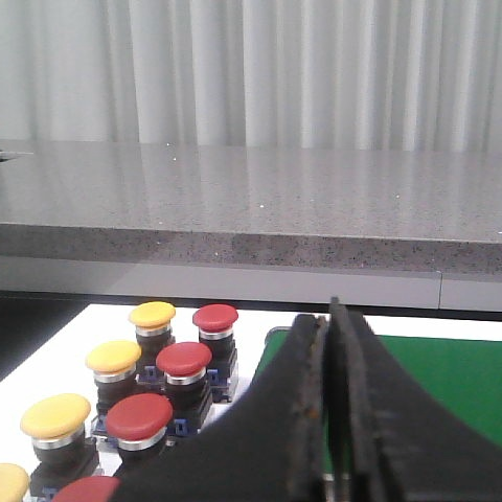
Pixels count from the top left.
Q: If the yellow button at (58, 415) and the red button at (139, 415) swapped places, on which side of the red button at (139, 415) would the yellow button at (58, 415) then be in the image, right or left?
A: right
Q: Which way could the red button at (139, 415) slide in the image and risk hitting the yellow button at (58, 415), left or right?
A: left
